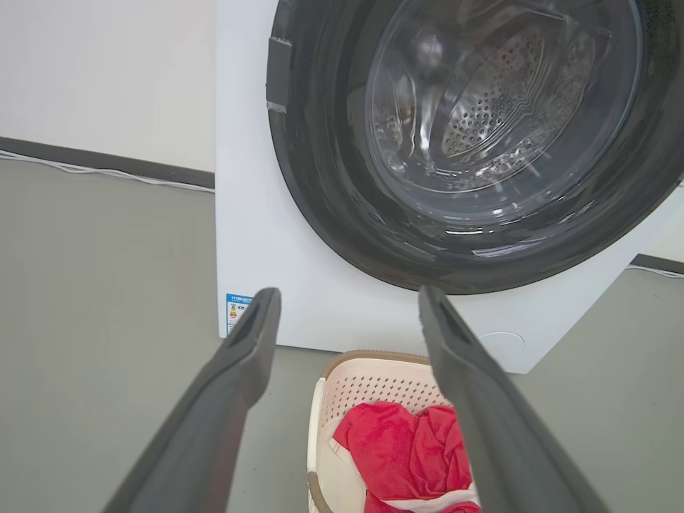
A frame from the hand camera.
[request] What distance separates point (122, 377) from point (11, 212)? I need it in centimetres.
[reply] That's roughly 52.0 cm.
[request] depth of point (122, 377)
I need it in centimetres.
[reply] Around 52.8 cm.
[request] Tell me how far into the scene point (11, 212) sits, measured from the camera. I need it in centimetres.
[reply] 75.5 cm.
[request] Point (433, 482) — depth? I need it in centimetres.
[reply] Approximately 44.3 cm.
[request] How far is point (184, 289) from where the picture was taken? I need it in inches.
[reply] 27.4 in.
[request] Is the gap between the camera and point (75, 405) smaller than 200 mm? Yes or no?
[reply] No
